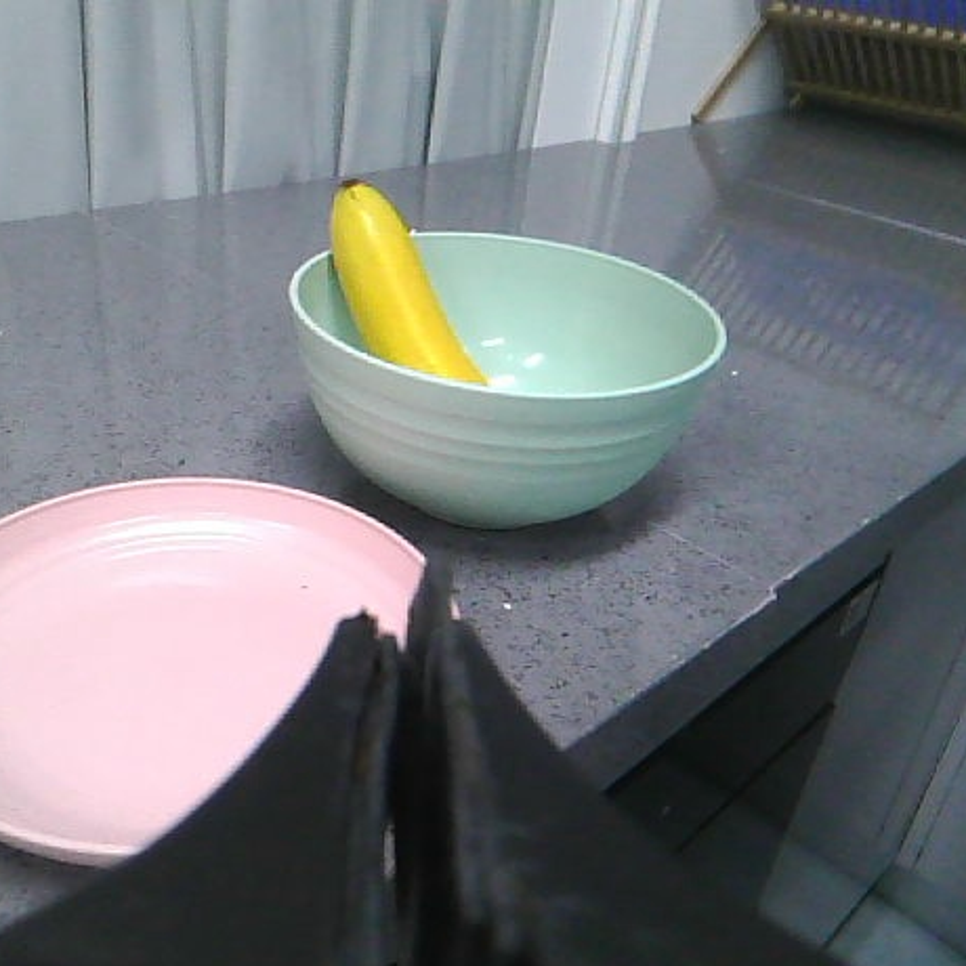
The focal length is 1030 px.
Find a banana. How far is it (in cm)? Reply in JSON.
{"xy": [406, 330], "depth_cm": 48.8}
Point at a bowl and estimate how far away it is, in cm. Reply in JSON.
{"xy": [597, 351], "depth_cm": 54.4}
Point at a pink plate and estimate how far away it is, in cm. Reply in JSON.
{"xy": [80, 670], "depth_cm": 36.9}
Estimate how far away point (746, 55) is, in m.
1.402
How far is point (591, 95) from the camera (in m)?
1.222
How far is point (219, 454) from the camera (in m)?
0.521
